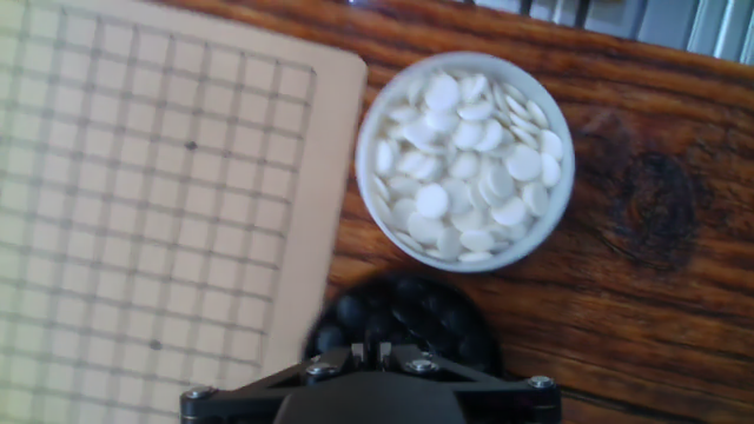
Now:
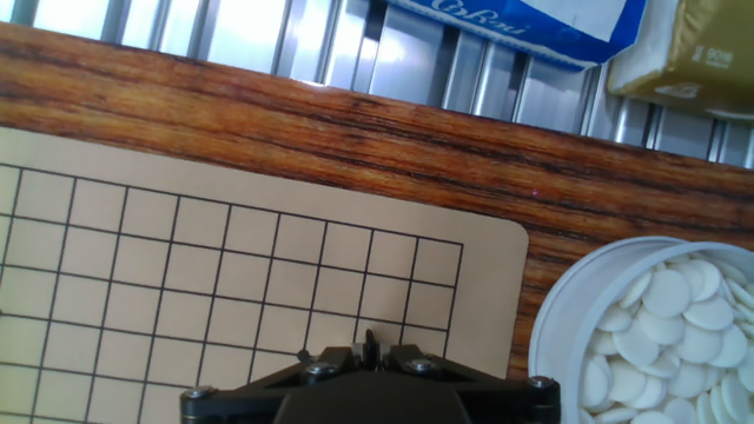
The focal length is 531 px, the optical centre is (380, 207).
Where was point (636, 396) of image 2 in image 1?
[417, 169]
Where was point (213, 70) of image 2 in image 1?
out of view
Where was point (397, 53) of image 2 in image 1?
out of view
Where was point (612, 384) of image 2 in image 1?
[398, 159]
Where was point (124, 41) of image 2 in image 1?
out of view
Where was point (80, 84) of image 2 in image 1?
out of view
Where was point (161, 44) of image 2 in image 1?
out of view
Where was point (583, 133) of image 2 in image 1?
out of view
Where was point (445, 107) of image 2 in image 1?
out of view
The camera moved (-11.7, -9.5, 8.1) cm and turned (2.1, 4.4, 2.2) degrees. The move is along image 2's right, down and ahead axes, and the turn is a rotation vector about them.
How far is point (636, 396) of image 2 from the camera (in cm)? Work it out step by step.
In image 1: (417, 169)
Lens distortion: small
Corrected for the turn = (417, 169) rotated by (-2.1, -4.4, -2.2) degrees = (375, 188)
Disparity in x = 375 - 636 = -261 px
Pixels from centre = 375 - 380 = -5 px
Depth = (focal length · move right - pixels from centre · move ahead) / disparity = (531 · (-11.7) - (-5) · 8.1) / (-261) = (-6212.7 - (-40.5)) / (-261) = -6172.2 / (-261) = 23.6 cm
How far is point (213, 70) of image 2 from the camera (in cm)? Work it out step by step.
In image 1: out of view, so can't triangulate
Estimated depth ≈ 25.5 cm
